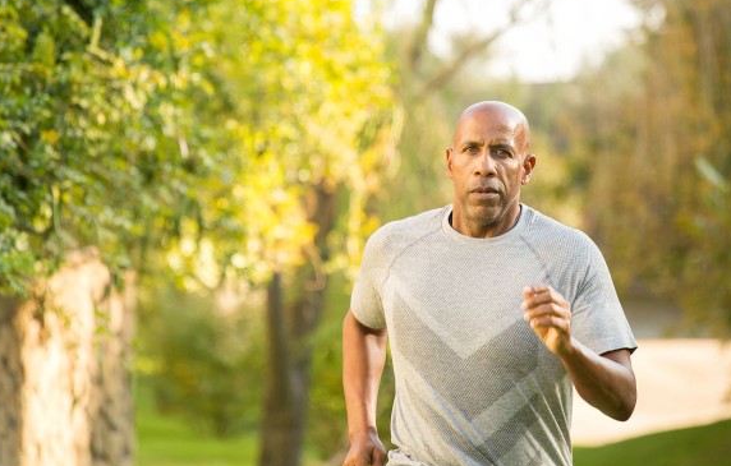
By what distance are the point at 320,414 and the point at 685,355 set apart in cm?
1440

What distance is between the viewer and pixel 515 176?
11.7ft

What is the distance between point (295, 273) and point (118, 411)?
5.17 meters

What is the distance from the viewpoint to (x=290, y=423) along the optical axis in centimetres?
1463

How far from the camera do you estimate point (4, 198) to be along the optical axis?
5605mm

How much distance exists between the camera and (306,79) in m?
10.2

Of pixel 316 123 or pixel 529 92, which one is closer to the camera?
pixel 316 123

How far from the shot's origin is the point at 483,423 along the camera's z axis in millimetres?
3503

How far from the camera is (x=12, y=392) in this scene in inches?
292

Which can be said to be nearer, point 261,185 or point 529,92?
point 261,185

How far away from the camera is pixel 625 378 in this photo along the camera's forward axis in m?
3.18

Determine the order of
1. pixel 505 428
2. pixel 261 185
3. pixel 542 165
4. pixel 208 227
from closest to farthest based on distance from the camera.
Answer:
1. pixel 505 428
2. pixel 208 227
3. pixel 261 185
4. pixel 542 165

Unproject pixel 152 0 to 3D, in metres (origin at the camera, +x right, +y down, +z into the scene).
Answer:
(-1.01, -1.11, 6.32)

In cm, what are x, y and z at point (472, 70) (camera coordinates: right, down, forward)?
(114, -173, 1419)

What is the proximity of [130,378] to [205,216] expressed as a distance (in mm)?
2723

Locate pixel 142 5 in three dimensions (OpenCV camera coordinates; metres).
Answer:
(-0.99, -1.01, 5.88)

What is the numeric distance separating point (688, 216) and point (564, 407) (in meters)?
11.9

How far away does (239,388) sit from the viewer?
21.4 meters

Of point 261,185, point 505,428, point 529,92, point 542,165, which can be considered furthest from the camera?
point 542,165

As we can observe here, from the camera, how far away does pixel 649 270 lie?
16571 mm

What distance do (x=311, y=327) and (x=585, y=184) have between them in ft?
22.6

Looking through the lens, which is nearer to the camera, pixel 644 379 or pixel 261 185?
pixel 261 185

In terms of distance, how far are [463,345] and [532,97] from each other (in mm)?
11419
